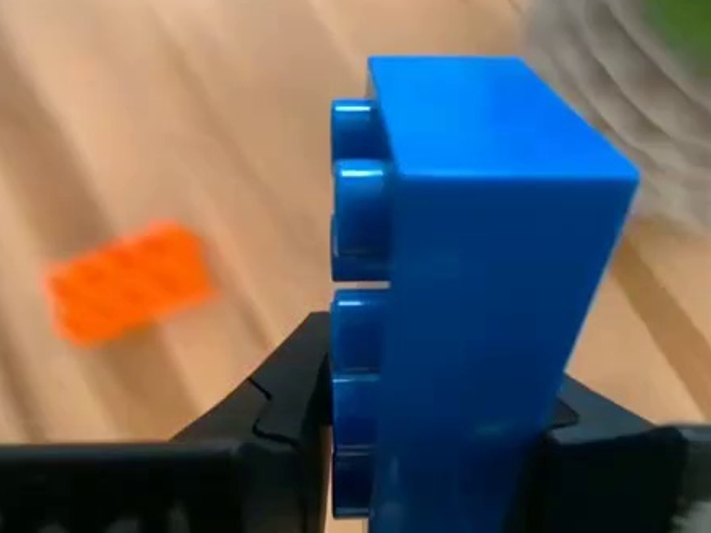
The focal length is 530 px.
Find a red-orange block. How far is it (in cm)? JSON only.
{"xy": [141, 280], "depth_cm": 22.4}
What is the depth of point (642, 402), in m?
0.20
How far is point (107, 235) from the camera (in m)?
0.25
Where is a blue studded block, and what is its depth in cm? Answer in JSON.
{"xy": [485, 191], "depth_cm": 4.8}
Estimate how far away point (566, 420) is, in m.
0.06
